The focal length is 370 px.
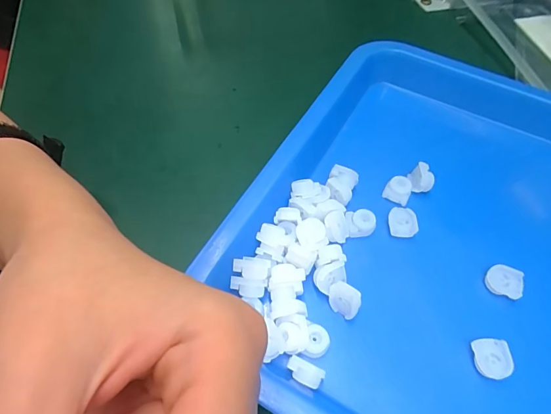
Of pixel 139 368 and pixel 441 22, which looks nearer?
pixel 139 368

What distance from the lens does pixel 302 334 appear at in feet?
0.616

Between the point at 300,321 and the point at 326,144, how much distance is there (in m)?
0.132

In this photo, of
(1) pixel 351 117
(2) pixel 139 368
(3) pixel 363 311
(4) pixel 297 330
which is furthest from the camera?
(1) pixel 351 117

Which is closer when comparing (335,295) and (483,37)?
(335,295)

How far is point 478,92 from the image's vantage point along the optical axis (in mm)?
289

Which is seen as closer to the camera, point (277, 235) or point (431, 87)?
point (277, 235)

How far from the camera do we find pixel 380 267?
0.223 m

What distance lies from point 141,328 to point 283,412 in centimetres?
9.0

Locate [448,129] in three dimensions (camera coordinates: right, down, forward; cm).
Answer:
(14.0, -6.2, 30.2)

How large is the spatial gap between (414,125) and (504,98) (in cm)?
6.7

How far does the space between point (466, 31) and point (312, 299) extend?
34.3 centimetres

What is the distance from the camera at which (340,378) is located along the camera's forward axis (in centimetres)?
18.6

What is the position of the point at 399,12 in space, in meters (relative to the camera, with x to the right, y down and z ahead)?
(0.139, -0.219, 0.420)

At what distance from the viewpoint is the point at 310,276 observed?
0.209 metres

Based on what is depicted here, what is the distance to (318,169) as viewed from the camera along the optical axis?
26.2 cm

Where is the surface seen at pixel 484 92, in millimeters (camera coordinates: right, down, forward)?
(162, -88, 289)

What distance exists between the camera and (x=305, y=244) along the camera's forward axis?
0.687 ft

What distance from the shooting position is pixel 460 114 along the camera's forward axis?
11.83 inches

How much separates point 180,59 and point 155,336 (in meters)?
0.345

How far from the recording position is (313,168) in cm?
25.8

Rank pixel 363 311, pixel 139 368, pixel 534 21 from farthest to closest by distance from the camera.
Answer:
pixel 534 21 > pixel 363 311 > pixel 139 368
